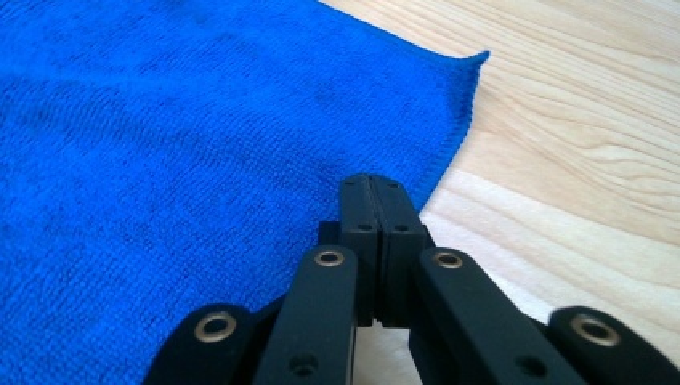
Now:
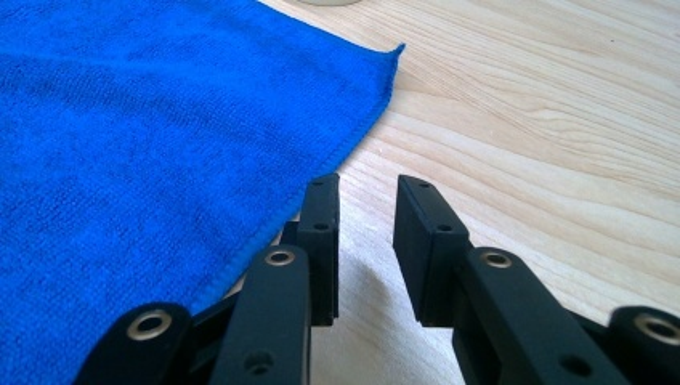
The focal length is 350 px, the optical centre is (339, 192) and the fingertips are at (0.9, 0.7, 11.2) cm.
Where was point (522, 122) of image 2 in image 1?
[577, 165]
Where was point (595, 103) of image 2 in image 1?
[673, 134]
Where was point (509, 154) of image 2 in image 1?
[560, 215]
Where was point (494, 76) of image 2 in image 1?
[542, 96]
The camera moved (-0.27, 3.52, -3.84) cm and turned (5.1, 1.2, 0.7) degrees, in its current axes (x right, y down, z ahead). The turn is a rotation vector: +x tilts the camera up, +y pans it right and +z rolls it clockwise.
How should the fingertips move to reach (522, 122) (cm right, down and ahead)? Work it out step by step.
Same point in image 1: (577, 165)
Lens distortion: small
Without the rotation = (577, 165) rotated by (-5.1, -1.2, -0.7) degrees = (566, 194)
Disparity in y = 194 − 122 = 72 px
Pixels from centre = 194 − 192 = 2 px
Depth = (focal length × move down − pixels from centre × move ahead) ÷ disparity = (350 × 3.52 − 2 × (-3.84)) ÷ 72 = (1232 − (-7.68)) ÷ 72 = 1239.68 ÷ 72 = 17.2 cm
Right of the camera = (x − centre x) × depth ÷ focal length = (522 − 339) × 17.2 ÷ 350 = 9.0 cm
Down from the camera = (y − centre y) × depth ÷ focal length = (122 − 192) × 17.2 ÷ 350 = -3.4 cm
From the fingertips = (right, down, depth) − fingertips = (9.0, -3.4, 17.2) − (0.9, 0.7, 11.2) = (8.1, -4.1, 6.0) cm
Between the fingers? no
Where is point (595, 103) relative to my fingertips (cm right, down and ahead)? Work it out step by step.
Same point in image 1: (673, 134)
Lens distortion: small
Without the rotation = (673, 134) rotated by (-5.1, -1.2, -0.7) degrees = (655, 163)
Disparity in x = 655 − 595 = 60 px
Pixels from centre = 655 − 339 = 316 px
Depth = (focal length × move right − pixels from centre × move ahead) ÷ disparity = (350 × (-0.27) − 316 × (-3.84)) ÷ 60 = (-94.5 − (-1213.44)) ÷ 60 = 1118.94 ÷ 60 = 18.6 cm
Right of the camera ≈ 13.8 cm
Down from the camera ≈ -4.8 cm
From the fingertips = (right, down, depth) − fingertips = (13.8, -4.8, 18.6) − (0.9, 0.7, 11.2) = (12.9, -5.5, 7.4) cm
Between the fingers? no
